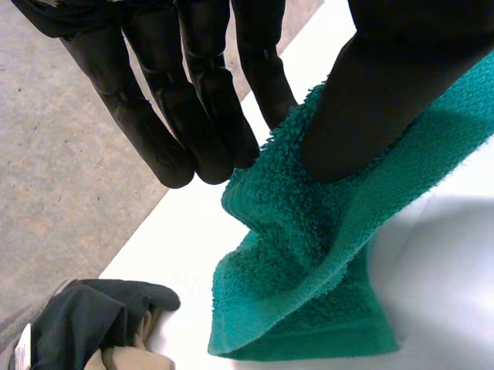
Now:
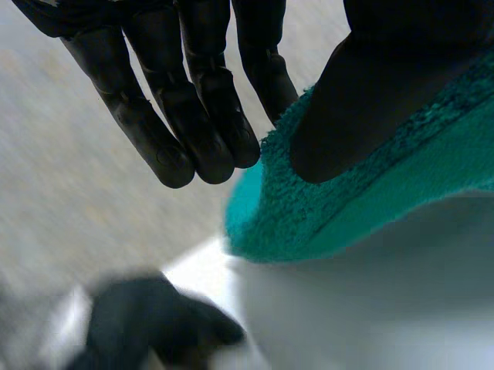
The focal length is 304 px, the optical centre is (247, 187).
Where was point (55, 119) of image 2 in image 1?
out of view
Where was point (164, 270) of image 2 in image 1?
[123, 250]
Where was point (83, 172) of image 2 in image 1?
[6, 193]
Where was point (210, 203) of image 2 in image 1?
[142, 178]
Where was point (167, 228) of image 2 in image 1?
[112, 214]
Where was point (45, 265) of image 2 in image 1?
[12, 285]
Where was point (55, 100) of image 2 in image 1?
out of view
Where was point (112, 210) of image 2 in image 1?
[52, 217]
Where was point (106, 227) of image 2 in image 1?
[54, 233]
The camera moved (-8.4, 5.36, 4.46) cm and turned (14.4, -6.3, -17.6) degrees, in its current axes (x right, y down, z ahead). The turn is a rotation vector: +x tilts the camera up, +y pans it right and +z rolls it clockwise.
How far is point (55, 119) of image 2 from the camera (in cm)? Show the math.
In image 1: out of view, so can't triangulate
Estimated depth ≈ 50.7 cm
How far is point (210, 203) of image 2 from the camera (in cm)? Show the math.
In image 1: (142, 178)
Lens distortion: small
Corrected for the turn = (142, 178) rotated by (-14.4, 6.3, 17.6) degrees = (173, 227)
Disparity in x = 173 - 210 = -37 px
Pixels from centre = 173 - 247 = -74 px
Depth = (focal length × move right - pixels from centre × move ahead) / disparity = (304 × (-8.4) - (-74) × 4.46) / (-37) = (-2553.6 - (-330.04)) / (-37) = -2223.56 / (-37) = 60.1 cm
